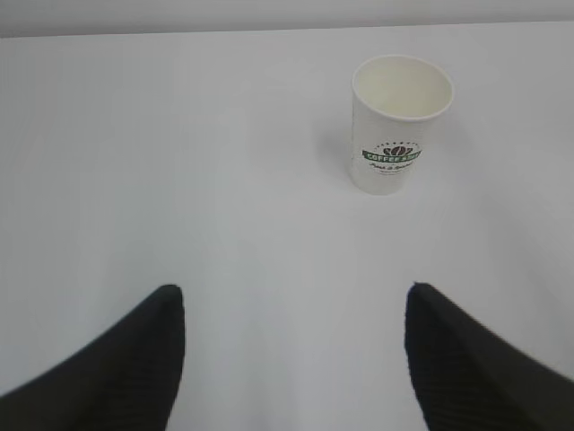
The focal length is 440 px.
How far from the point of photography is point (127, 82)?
54.9 centimetres

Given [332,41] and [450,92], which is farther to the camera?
[332,41]

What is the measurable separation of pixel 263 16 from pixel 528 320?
1.664 feet

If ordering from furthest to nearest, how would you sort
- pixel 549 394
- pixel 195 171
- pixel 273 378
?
1. pixel 195 171
2. pixel 273 378
3. pixel 549 394

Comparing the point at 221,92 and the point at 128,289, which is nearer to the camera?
the point at 128,289

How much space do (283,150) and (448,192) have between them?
17.8 centimetres

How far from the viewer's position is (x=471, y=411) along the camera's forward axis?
79 mm

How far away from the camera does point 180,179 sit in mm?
454

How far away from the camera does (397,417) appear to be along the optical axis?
31.9 cm

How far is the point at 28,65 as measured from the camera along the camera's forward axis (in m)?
0.564

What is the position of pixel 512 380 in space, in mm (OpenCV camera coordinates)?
(36, 29, 72)

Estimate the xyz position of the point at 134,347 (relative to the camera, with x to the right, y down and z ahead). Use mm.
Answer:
(-29, 28, 84)

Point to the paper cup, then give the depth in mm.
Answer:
(400, 126), 362 mm

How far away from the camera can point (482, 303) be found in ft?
1.238

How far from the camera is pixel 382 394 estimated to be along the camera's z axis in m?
0.329

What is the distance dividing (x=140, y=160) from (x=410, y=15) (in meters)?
0.446

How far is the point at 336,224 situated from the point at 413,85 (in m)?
0.148

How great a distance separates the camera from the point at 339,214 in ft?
1.423
